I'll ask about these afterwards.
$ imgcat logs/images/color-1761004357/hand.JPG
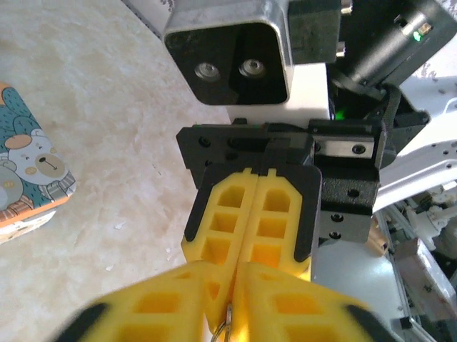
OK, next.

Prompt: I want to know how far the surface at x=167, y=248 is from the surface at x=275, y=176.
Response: ~11.5 inches

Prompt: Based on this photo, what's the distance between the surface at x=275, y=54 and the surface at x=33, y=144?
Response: ~9.6 inches

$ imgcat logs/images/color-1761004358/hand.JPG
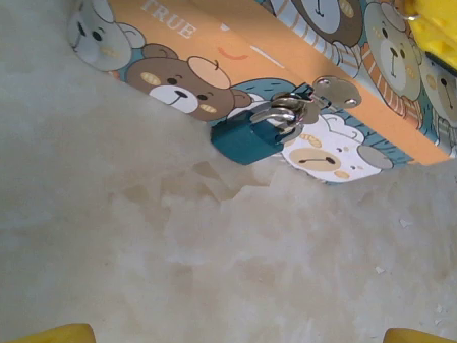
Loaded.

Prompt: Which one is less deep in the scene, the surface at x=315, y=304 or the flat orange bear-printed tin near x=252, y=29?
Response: The flat orange bear-printed tin near x=252, y=29

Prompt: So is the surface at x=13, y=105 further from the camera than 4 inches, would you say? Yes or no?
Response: Yes

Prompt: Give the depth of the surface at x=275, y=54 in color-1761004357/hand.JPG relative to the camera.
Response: ~3.7 inches

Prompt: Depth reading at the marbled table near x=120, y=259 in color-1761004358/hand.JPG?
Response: ~5.8 inches

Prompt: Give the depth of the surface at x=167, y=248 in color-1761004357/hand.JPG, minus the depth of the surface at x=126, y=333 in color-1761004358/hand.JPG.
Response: 9.1 inches

